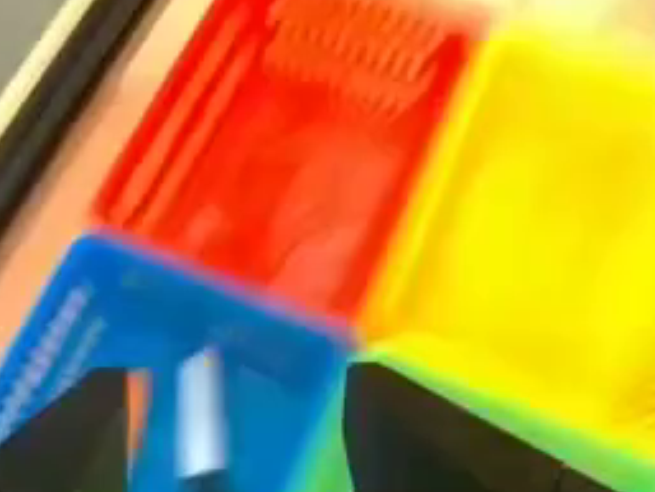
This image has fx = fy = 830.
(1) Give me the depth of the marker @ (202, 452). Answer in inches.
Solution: 12.7in.
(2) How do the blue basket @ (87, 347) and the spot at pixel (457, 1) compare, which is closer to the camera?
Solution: The blue basket @ (87, 347).
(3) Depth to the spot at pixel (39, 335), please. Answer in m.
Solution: 0.303m.
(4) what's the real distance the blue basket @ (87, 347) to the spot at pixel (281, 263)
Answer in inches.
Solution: 3.7in.
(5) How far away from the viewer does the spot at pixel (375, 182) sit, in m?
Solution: 0.392m.
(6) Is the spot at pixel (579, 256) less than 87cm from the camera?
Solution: Yes.
